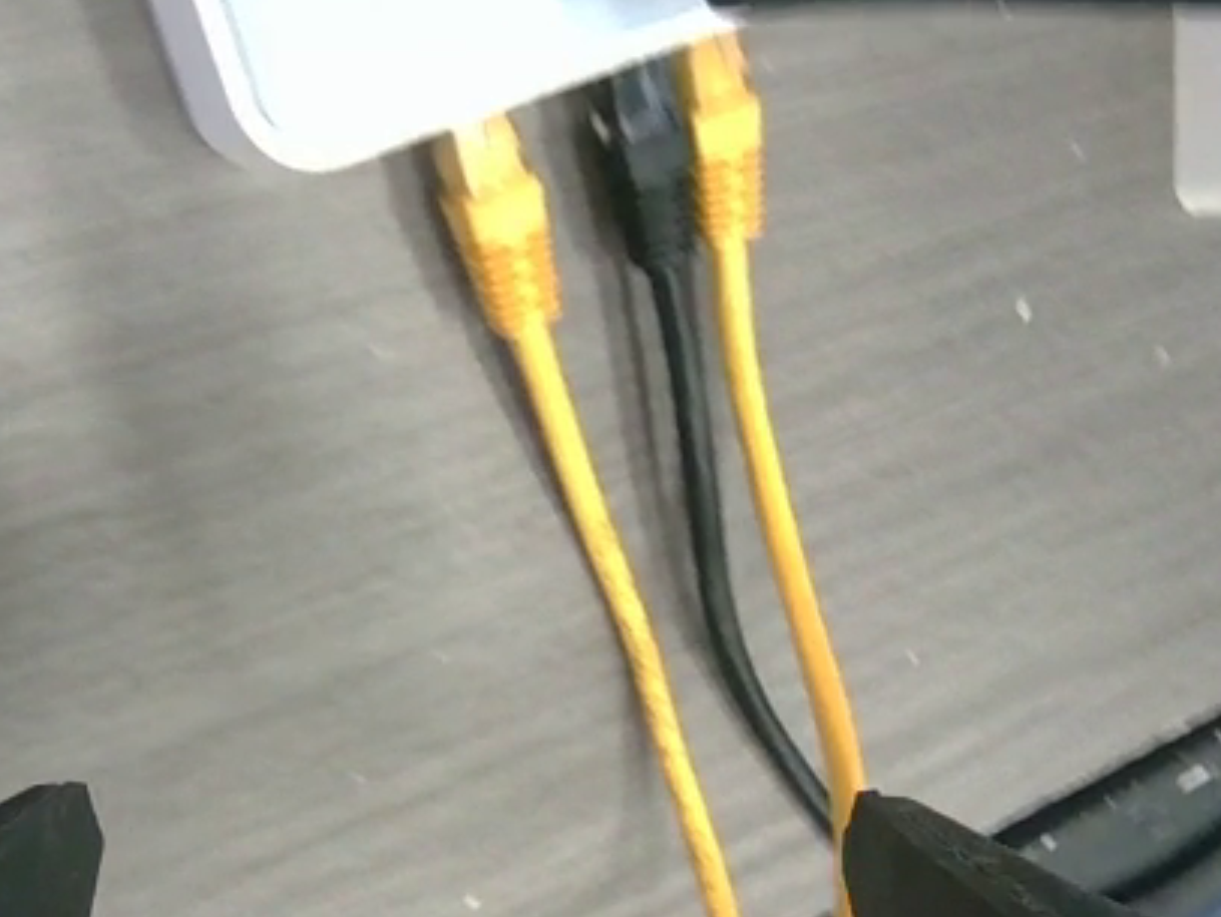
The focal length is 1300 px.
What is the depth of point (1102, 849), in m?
0.346
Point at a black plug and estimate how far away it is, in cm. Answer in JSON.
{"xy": [645, 148], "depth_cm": 20.7}
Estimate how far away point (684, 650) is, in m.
0.260
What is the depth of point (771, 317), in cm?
24.5
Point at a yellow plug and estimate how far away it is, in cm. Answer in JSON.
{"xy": [494, 208], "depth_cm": 19.6}
